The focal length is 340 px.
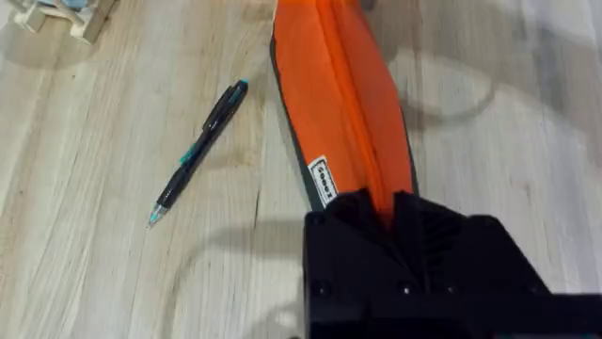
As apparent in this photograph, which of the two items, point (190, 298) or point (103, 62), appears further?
point (103, 62)

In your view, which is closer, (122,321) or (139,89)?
(122,321)

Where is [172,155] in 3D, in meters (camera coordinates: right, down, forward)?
(-0.110, -0.015, 0.300)

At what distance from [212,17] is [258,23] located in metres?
0.048

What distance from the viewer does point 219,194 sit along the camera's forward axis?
28.7cm

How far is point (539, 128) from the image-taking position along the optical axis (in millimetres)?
275

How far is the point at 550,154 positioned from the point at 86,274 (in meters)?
0.384

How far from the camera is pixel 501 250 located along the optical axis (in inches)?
5.12

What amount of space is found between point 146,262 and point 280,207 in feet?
0.385

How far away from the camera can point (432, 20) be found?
312 mm

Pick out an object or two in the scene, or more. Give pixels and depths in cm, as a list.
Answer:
- black pen (199, 152): 29.4 cm
- bag (339, 86): 19.5 cm

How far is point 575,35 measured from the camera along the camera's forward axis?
29.5 cm

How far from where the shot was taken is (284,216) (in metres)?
0.276

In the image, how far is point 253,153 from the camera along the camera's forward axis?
293mm

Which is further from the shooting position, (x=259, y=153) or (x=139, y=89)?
(x=139, y=89)

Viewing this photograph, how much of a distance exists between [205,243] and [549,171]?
10.87 inches

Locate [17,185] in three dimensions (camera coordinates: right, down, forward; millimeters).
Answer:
(-252, 12, 307)

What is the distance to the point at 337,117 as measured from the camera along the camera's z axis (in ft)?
0.644
